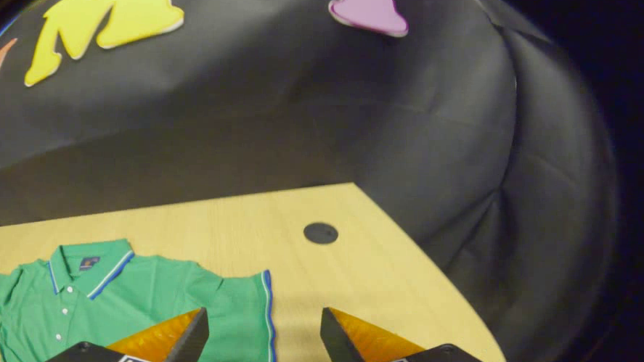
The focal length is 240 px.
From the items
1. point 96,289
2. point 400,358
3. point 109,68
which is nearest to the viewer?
point 400,358

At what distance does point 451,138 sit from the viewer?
0.41m

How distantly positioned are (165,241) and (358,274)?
0.28 metres

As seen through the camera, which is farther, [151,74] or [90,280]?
[151,74]

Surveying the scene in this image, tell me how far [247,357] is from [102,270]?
0.23 metres

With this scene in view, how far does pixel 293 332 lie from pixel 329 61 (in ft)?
1.28

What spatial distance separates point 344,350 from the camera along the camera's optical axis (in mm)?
86

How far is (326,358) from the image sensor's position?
0.515 feet

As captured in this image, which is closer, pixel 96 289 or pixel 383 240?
pixel 96 289

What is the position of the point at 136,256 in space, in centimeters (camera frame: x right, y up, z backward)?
(-26.0, -11.7, -23.4)

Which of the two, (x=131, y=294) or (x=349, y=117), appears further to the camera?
(x=349, y=117)

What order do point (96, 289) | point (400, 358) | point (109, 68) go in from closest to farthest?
point (400, 358) → point (96, 289) → point (109, 68)

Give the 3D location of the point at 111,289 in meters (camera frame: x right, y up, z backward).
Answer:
(-0.250, -0.146, -0.162)

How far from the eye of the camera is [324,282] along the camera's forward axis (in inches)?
9.60

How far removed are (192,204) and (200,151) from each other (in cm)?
12.1

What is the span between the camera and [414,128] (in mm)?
399

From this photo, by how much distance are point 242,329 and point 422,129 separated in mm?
447

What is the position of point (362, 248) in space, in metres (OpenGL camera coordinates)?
(0.059, -0.102, -0.304)

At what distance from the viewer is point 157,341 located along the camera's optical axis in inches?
2.51

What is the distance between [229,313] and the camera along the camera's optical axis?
0.607 feet

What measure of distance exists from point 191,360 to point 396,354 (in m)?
0.10

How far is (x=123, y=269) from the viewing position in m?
0.20

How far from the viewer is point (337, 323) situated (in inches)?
4.38
